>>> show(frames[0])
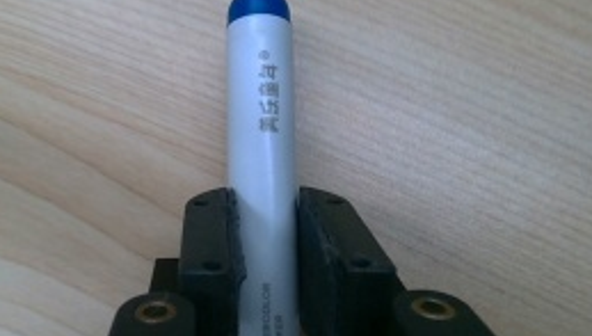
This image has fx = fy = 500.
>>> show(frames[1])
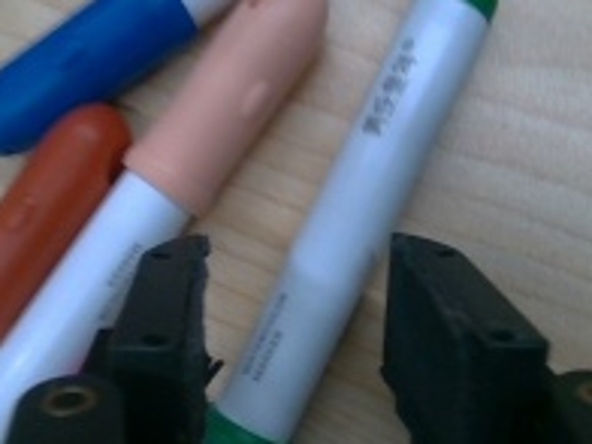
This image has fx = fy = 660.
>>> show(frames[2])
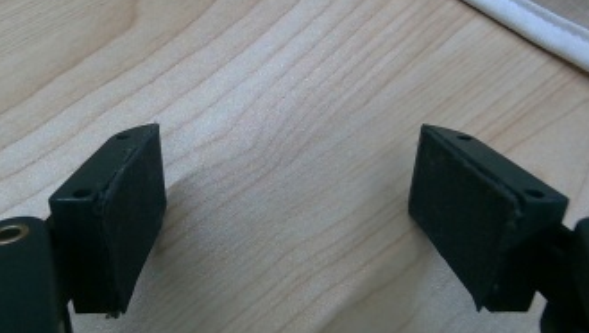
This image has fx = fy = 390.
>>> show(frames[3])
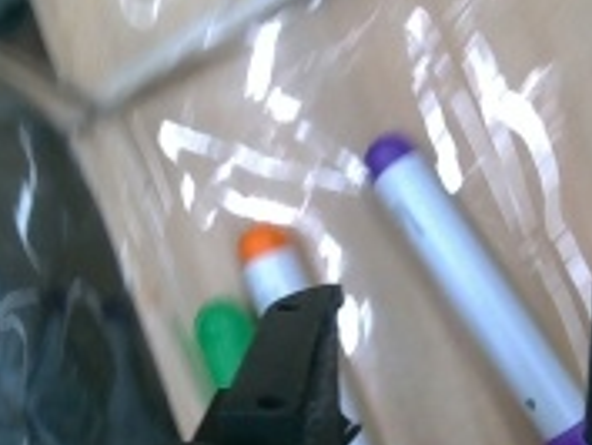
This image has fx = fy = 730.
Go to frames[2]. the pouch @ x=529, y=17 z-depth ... 0.13 m.
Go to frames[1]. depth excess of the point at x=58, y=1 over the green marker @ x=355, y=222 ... 0.02 m.
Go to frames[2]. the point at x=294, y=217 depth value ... 0.10 m.
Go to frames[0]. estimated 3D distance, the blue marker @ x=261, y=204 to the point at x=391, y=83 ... 0.06 m.
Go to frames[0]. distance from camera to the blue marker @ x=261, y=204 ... 0.09 m.
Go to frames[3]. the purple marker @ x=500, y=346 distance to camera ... 0.18 m.
